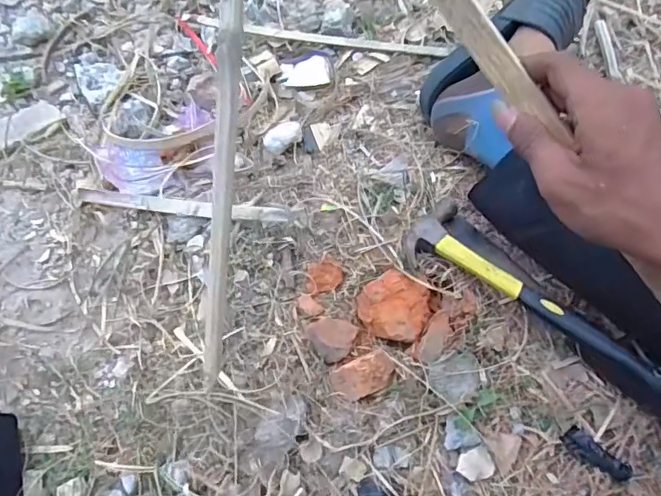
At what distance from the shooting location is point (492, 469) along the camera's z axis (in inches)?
17.71

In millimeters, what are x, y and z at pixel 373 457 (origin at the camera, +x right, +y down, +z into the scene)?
(40, 192, 466)

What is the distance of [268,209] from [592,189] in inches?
14.21

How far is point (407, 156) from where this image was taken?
610mm

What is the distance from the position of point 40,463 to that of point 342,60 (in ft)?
1.919

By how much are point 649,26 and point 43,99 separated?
2.690ft

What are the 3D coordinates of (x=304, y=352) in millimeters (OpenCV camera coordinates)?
(-27, 106, 515)

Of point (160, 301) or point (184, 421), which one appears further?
point (160, 301)

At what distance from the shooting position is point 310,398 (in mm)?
495

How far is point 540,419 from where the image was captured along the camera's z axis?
46.5 cm

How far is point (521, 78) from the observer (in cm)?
29.9

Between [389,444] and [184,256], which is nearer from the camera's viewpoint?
[389,444]

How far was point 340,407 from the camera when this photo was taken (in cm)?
49.1

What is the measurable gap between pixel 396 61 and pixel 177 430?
523 millimetres

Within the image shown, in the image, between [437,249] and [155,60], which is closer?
[437,249]

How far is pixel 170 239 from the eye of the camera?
0.590m

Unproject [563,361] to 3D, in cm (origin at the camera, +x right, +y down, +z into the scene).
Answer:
(21.7, 10.5, 47.4)

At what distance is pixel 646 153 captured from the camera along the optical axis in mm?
255

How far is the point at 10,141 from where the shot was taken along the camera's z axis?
65.7cm

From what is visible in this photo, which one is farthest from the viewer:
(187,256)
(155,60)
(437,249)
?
(155,60)

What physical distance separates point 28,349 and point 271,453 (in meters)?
0.288

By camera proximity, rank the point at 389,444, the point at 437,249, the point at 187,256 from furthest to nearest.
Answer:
the point at 187,256, the point at 437,249, the point at 389,444

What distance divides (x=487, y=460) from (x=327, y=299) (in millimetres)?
216
